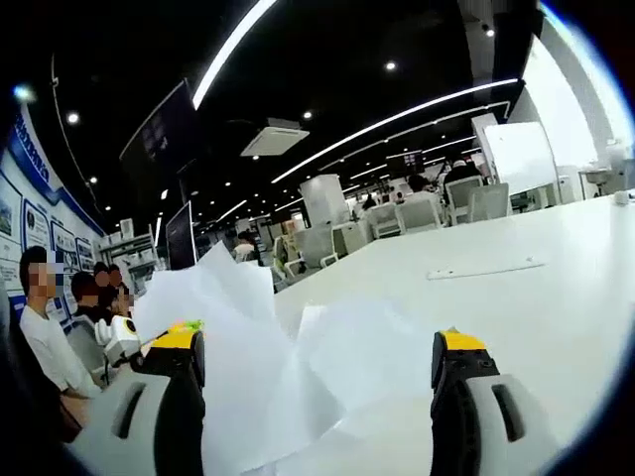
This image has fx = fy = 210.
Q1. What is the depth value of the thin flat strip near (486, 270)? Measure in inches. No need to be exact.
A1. ~13 in

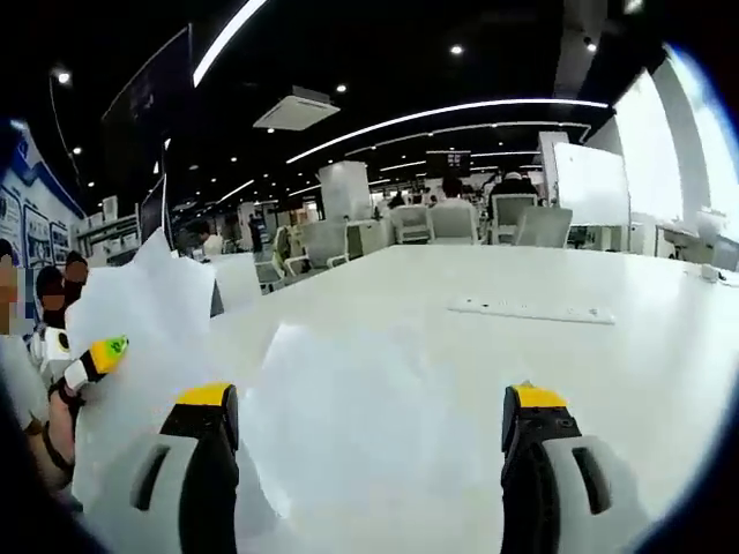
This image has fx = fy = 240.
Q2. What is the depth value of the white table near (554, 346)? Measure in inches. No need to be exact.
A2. ~9 in

